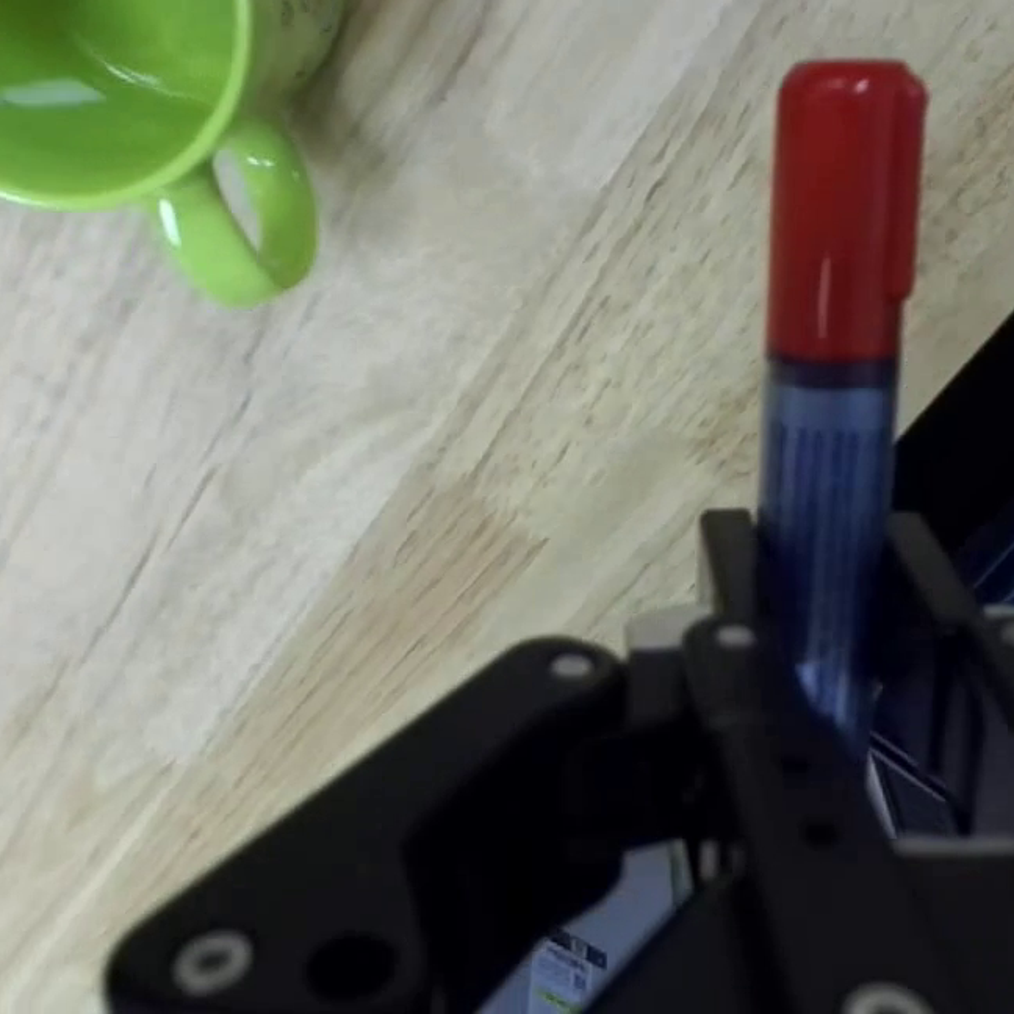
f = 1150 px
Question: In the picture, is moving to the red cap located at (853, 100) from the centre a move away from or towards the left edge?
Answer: Away from

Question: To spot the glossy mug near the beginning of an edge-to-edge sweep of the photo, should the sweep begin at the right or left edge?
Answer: Left

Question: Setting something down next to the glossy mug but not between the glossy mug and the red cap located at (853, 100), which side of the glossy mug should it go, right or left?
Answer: Left

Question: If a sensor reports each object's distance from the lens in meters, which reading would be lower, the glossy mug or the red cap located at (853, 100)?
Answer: The red cap

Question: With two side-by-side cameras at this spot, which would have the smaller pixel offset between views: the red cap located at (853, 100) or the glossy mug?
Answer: The glossy mug

